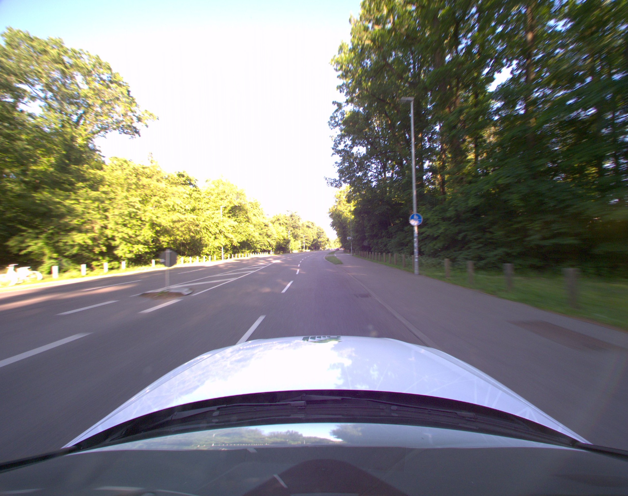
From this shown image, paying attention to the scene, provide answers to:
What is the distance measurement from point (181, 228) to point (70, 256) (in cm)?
1085

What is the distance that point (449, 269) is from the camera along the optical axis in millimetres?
9892

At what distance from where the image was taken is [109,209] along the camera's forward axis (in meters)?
21.9

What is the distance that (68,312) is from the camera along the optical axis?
5.96 metres

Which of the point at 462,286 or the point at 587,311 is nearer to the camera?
the point at 587,311

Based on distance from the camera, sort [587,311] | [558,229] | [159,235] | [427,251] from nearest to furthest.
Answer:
1. [587,311]
2. [558,229]
3. [427,251]
4. [159,235]

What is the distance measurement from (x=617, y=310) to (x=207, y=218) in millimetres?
37935

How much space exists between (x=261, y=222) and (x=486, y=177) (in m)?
54.9

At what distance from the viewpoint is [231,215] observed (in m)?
43.3

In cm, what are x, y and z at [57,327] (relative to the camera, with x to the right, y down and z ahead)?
(-528, 162, 475)

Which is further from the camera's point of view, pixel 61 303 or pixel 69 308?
pixel 61 303

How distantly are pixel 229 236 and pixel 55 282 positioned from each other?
2435 cm

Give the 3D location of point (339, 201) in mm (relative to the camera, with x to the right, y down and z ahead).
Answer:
(5771, -12234, 64164)

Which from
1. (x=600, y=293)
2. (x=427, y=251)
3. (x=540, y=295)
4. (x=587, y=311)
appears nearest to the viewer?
(x=587, y=311)

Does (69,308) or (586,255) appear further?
(586,255)

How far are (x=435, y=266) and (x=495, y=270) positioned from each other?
3.38m

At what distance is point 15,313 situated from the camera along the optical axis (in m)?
5.91

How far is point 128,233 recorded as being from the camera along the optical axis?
19035mm

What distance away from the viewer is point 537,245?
33.2 ft

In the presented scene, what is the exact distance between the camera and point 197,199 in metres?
38.1

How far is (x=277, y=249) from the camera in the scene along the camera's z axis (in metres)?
76.6

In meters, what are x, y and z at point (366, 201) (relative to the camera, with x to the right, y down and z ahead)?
(5.15, -4.69, 24.95)

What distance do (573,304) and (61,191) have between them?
2770cm
